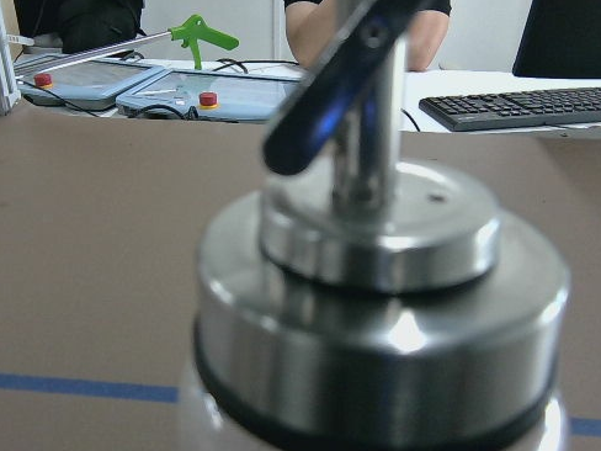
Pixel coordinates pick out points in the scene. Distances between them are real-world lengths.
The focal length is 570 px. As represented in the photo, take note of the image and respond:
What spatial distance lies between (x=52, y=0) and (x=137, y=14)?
0.23m

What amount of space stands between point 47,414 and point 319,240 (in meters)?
0.20

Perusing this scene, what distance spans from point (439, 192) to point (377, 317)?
5.0 centimetres

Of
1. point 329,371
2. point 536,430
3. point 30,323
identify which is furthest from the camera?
point 30,323

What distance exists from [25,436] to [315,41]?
1068mm

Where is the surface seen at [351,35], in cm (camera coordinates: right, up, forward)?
(1.2, 4.6, 13.5)

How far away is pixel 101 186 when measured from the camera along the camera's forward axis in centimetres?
49.5

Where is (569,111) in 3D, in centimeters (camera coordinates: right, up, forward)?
(45.5, 19.3, 96.3)

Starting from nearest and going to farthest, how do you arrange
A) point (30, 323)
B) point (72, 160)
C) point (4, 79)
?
point (30, 323)
point (72, 160)
point (4, 79)

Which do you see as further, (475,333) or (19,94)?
(19,94)

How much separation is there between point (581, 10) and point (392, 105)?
633 mm

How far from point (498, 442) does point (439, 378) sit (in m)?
0.04

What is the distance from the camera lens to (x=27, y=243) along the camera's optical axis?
0.41 metres

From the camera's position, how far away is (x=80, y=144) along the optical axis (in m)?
0.57

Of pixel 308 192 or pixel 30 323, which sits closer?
pixel 308 192

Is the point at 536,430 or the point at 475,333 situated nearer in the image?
the point at 475,333

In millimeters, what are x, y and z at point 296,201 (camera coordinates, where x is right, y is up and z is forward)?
(-1, 7, 167)

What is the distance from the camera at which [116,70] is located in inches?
43.19

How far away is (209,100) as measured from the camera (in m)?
0.89

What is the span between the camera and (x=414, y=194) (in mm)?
175

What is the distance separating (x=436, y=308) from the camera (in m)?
0.15

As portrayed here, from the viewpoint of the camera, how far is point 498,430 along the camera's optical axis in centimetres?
16.3

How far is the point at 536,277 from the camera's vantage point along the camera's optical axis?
0.649 ft
